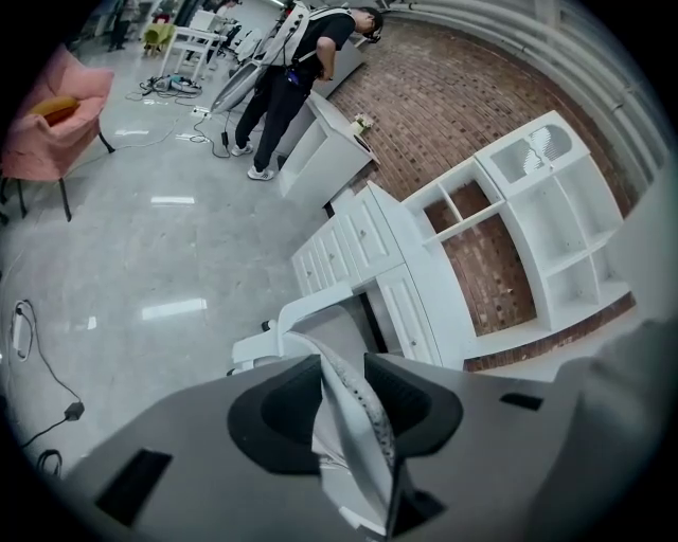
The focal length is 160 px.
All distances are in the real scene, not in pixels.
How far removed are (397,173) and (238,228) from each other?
1254mm

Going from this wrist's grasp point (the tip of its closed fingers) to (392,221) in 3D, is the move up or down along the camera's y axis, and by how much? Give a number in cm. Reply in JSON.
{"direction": "up", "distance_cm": 27.5}

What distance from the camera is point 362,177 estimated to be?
4.427 feet

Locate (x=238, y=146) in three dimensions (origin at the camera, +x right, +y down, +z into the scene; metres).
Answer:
(-0.886, -1.112, 1.020)

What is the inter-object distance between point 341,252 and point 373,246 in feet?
0.587

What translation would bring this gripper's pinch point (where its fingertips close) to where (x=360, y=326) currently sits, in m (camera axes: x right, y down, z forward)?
(0.153, 0.383, 1.204)

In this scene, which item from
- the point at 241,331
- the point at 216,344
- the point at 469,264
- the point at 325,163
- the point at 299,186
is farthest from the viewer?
the point at 299,186

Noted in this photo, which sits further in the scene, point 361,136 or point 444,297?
point 361,136

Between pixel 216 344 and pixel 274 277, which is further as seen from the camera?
pixel 274 277

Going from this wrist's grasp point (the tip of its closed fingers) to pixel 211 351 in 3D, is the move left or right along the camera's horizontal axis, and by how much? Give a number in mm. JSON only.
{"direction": "left", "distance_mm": 608}

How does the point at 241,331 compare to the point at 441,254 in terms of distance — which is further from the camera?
the point at 441,254

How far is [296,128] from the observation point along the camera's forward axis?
4.162 ft

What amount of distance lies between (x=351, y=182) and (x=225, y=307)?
146.9cm

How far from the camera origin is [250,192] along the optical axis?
1053 millimetres

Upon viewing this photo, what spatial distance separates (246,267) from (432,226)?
123.2cm

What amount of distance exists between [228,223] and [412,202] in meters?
1.147

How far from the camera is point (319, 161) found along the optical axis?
101.8 centimetres

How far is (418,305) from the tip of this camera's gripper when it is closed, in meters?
0.517

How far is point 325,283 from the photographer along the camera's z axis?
34.36 inches

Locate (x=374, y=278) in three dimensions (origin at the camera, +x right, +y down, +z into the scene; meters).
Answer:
(0.139, 0.017, 0.669)

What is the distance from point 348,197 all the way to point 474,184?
1.056 metres

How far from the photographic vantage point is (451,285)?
88.9 cm

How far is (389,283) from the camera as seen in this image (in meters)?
0.621

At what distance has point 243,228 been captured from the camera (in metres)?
0.921

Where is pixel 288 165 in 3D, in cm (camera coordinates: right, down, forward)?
(-47.4, -98.2, 123.3)

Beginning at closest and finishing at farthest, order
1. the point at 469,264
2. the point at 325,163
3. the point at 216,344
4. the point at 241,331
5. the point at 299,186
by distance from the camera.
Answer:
the point at 216,344 < the point at 241,331 < the point at 469,264 < the point at 325,163 < the point at 299,186

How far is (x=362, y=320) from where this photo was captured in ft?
4.453
